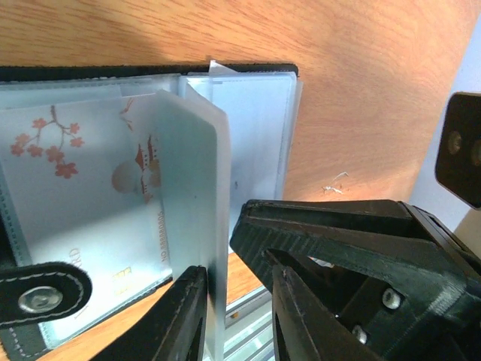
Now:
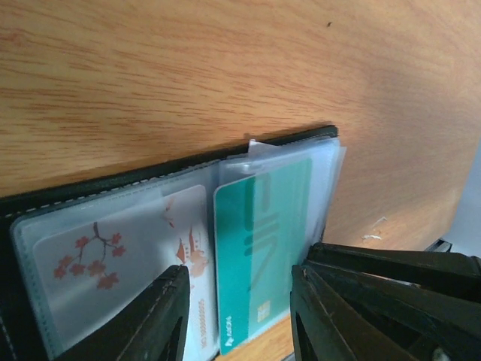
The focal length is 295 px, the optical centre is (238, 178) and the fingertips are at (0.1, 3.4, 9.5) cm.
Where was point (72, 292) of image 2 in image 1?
[30, 174]
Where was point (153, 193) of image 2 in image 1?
[112, 91]
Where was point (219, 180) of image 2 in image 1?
[179, 93]
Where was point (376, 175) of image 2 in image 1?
[338, 127]
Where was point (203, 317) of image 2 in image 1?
[162, 230]
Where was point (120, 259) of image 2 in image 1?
[78, 150]
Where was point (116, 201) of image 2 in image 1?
[74, 90]
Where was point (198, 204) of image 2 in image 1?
[157, 114]
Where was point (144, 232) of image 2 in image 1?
[103, 128]
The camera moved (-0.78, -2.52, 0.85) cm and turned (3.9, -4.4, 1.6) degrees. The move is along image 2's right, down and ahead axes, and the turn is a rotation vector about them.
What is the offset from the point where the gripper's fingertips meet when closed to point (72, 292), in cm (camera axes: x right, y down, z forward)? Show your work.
In image 1: (30, 174)
Lens distortion: small
Corrected for the turn = (30, 174) rotated by (-3.9, 4.4, -1.6) degrees = (62, 199)
Parallax in y = 199 − 292 = -93 px
Pixels from centre = 199 − 178 = 21 px
Depth = (focal length × move down − pixels from centre × move ahead) ÷ parallax = (295 × (-2.52) − 21 × 0.85) ÷ (-93) = (-743.4 − 17.85) ÷ (-93) = -761.25 ÷ (-93) = 8.2 cm
Right of the camera = (x − centre x) × depth ÷ focal length = (72 − 238) × 8.2 ÷ 295 = -4.6 cm
Down from the camera = (y − centre y) × depth ÷ focal length = (292 − 178) × 8.2 ÷ 295 = 3.2 cm
Offset = (right, down, depth) − fingertips = (-4.6, 3.2, 8.2) − (0.1, 3.4, 9.5) = (-4.7, -0.2, -1.3) cm
Between the fingers? maybe
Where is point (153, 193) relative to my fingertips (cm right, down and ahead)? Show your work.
In image 1: (112, 91)
Lens distortion: small
Corrected for the turn = (112, 91) rotated by (-3.9, 4.4, -1.6) degrees = (138, 118)
Parallax in y = 118 − 193 = -75 px
Pixels from centre = 118 − 178 = -60 px
Depth = (focal length × move down − pixels from centre × move ahead) ÷ parallax = (295 × (-2.52) − (-60) × 0.85) ÷ (-75) = (-743.4 − (-51)) ÷ (-75) = -692.4 ÷ (-75) = 9.2 cm
Right of the camera = (x − centre x) × depth ÷ focal length = (153 − 238) × 9.2 ÷ 295 = -2.7 cm
Down from the camera = (y − centre y) × depth ÷ focal length = (193 − 178) × 9.2 ÷ 295 = 0.5 cm
Offset = (right, down, depth) − fingertips = (-2.7, 0.5, 9.2) − (0.1, 3.4, 9.5) = (-2.8, -2.9, -0.3) cm
Between the fingers? no
